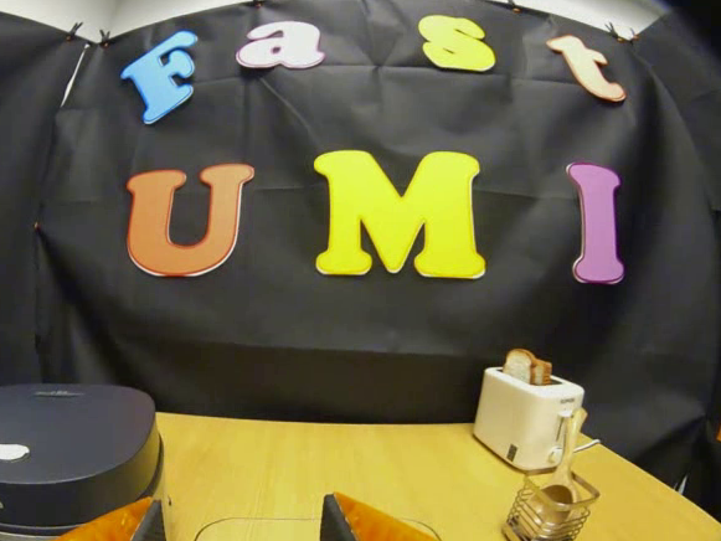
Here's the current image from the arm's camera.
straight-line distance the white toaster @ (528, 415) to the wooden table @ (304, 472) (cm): 34
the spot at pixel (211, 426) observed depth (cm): 66
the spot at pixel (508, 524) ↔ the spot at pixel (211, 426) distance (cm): 57
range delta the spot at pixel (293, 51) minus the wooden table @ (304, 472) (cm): 29
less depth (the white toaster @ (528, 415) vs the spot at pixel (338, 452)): white toaster @ (528, 415)
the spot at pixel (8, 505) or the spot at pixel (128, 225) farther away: spot at pixel (128, 225)
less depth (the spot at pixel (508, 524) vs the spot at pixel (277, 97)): spot at pixel (508, 524)
